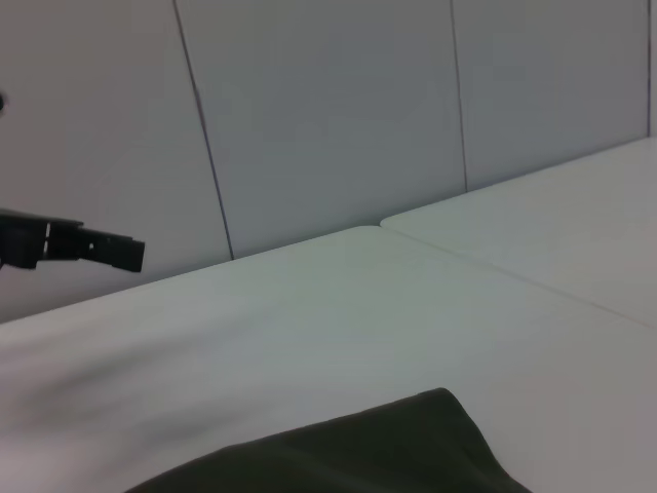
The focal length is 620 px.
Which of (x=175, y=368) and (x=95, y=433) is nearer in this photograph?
(x=95, y=433)

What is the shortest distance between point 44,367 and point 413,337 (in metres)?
0.345

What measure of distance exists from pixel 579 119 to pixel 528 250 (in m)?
0.451

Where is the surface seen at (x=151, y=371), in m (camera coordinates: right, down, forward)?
(-0.162, 0.109, 0.552)

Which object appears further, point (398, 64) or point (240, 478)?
point (398, 64)

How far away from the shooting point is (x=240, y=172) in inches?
32.42

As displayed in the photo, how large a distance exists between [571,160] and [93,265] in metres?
0.776

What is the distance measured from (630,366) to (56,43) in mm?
652

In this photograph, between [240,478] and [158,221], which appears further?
[158,221]

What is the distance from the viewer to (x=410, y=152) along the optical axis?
36.59 inches

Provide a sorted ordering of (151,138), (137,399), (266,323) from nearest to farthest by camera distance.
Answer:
(137,399)
(266,323)
(151,138)

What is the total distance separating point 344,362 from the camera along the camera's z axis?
51.7 centimetres

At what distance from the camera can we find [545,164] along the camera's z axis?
1.046 m

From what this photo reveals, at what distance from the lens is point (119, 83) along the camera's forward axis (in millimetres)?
734

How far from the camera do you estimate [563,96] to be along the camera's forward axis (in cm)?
102.4

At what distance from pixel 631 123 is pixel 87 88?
0.890m

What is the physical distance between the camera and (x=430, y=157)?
0.948 meters

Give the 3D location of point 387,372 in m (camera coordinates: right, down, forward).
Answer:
(0.042, 0.098, 0.493)

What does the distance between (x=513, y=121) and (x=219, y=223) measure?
0.500 meters

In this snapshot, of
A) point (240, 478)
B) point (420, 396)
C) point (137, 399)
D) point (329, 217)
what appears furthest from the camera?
point (329, 217)

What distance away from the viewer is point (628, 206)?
0.792m

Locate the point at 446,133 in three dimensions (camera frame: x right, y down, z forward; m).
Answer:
(0.170, -0.175, 0.948)

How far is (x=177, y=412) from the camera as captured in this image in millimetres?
480
